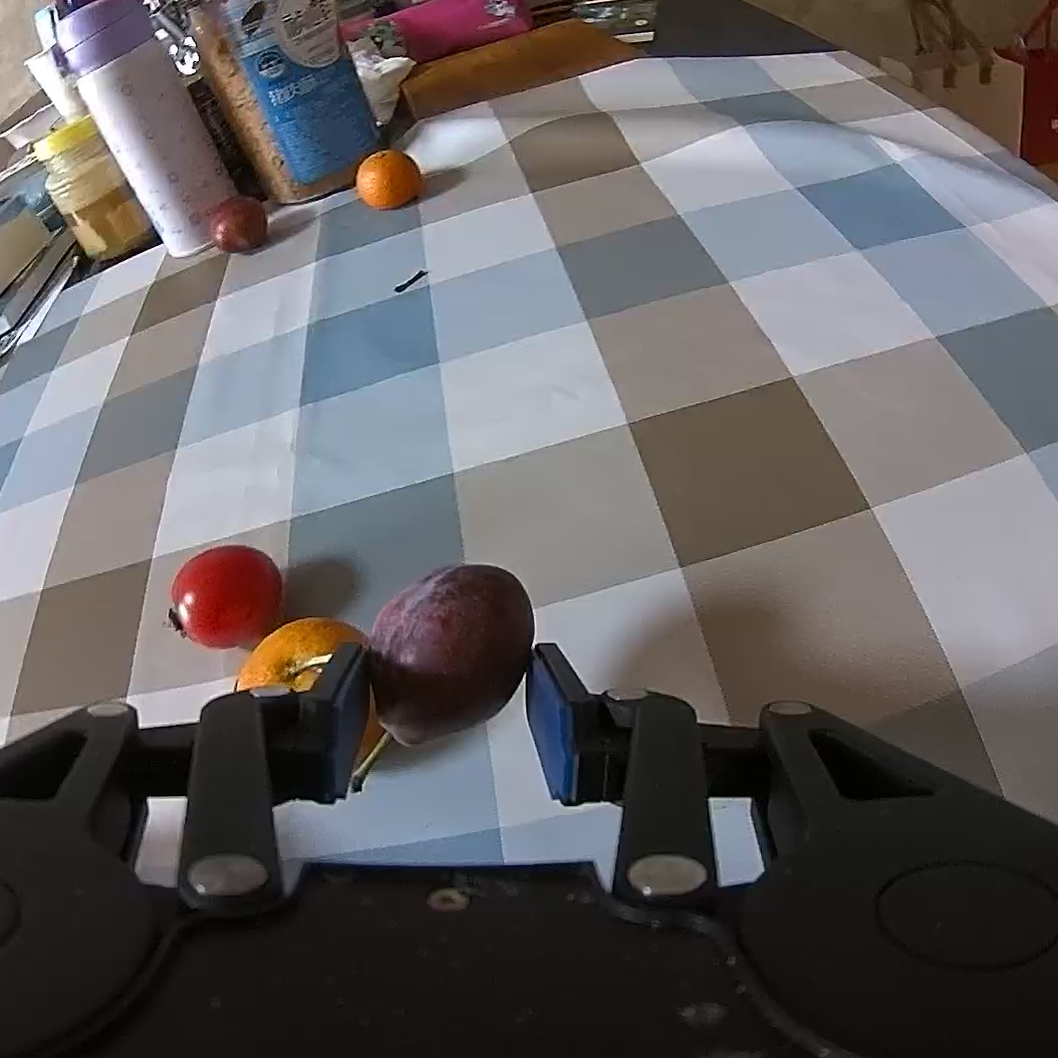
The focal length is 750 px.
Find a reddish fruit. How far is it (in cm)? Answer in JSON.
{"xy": [229, 587], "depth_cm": 22.6}
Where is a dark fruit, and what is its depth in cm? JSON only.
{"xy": [452, 641], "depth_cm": 13.1}
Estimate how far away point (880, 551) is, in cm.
19.1
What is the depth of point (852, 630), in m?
0.18
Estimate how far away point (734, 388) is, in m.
0.25
